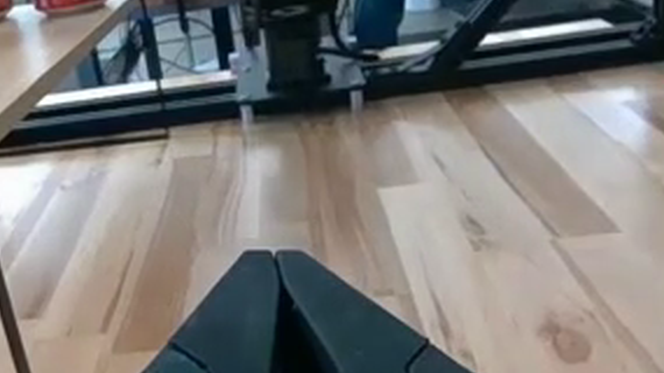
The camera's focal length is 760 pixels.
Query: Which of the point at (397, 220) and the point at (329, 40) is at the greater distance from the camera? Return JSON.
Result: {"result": "point at (329, 40)"}
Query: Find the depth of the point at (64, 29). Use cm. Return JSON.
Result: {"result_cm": 52.4}
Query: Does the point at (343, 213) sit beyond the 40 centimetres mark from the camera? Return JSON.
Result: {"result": true}
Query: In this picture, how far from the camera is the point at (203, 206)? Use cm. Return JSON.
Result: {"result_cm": 57.8}
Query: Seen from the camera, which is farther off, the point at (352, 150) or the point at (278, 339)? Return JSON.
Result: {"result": "point at (352, 150)"}
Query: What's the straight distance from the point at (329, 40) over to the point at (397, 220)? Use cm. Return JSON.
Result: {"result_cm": 35.6}
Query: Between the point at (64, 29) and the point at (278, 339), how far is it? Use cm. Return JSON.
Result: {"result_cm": 49.7}
